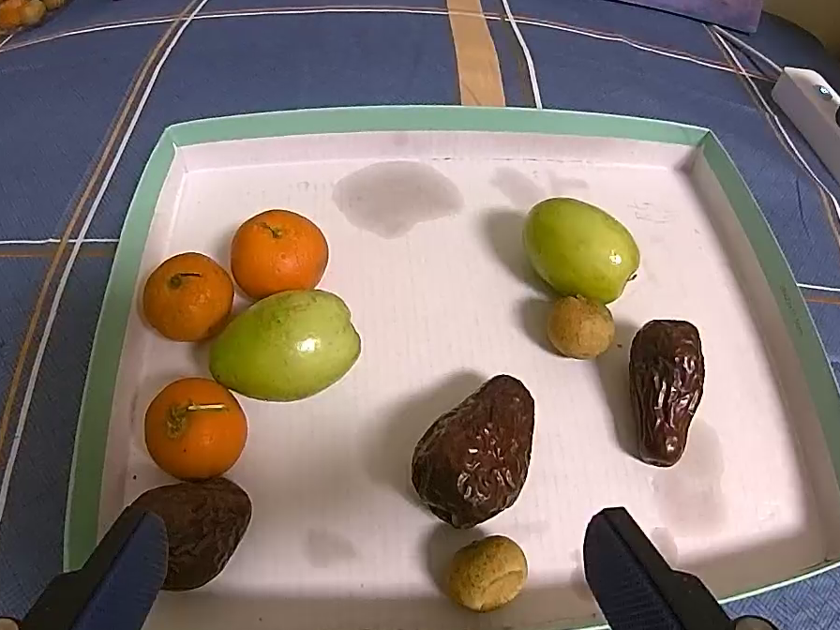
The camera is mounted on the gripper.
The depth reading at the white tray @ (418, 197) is 26.5 centimetres.
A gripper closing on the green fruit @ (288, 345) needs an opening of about 3.6 centimetres.
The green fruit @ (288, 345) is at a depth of 18.7 centimetres.
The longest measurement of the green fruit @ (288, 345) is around 5.1 centimetres.
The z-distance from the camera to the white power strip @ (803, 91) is 30.2 centimetres.
